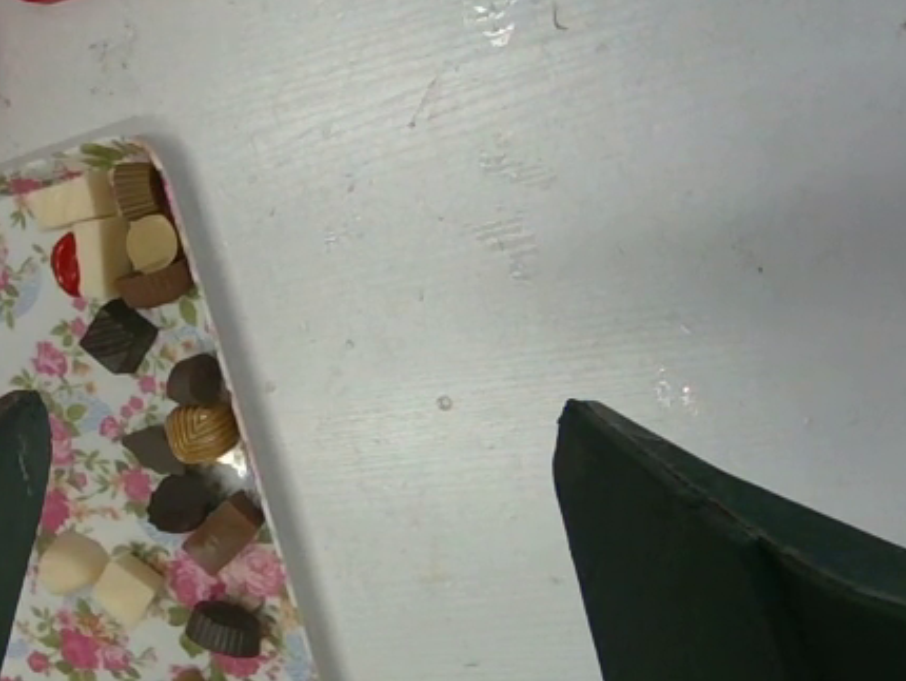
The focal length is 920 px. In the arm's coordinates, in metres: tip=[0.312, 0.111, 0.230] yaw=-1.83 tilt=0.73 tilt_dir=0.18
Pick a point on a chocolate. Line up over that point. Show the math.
Chocolate: pixel (119, 336)
Going straight down, the gripper lands at: (512, 223)
Gap right in the picture ≈ -0.168 m
Gap up in the picture ≈ -0.057 m
Picture right, in the arm's axes = (cos(yaw), sin(yaw)) = (cos(-1.83), sin(-1.83)) = (-0.256, -0.967)
Picture up, in the arm's axes = (-sin(yaw), cos(yaw)) = (0.967, -0.256)
Move = gap right × picture right + gap up × picture up = -0.168 × (-0.256, -0.967) + (-0.057) × (0.967, -0.256) = (-0.012, 0.177) m
Target = tip + move = (0.312, 0.111) + (-0.012, 0.177) = (0.300, 0.288) m
Distance to move = √((-0.012)² + 0.177²) = 0.177 m
Lined up before moving (within 0.02 m)? 0.177 ≥ 0.02, so no
